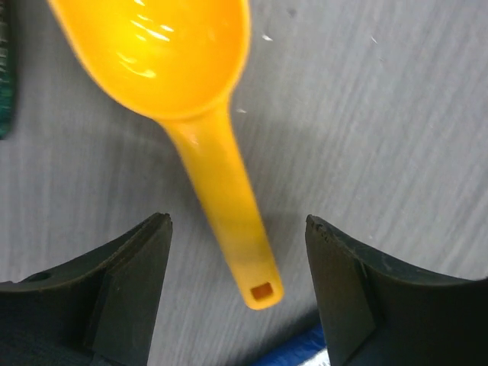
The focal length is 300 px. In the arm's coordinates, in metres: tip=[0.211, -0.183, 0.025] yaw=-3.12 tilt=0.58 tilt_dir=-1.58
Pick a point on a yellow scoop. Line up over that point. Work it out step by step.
Yellow scoop: at (168, 57)
Where the gripper would land: (238, 221)
Error right in the image: about -0.024 m
Error up in the image: about 0.074 m
Image right, in the arm's axes = (cos(yaw), sin(yaw)) = (cos(-3.12), sin(-3.12)) = (-1.000, -0.022)
Image up, in the arm's axes = (-sin(yaw), cos(yaw)) = (0.022, -1.000)
Move = error right * image right + error up * image up = -0.024 * (-1.000, -0.022) + 0.074 * (0.022, -1.000) = (0.026, -0.073) m
Goal = tip + move = (0.211, -0.183) + (0.026, -0.073) = (0.237, -0.256) m
Distance to move = sqrt(0.026^2 + (-0.073)^2) = 0.077 m
Lined up before moving (within 0.02 m)? 0.077 >= 0.02, so no
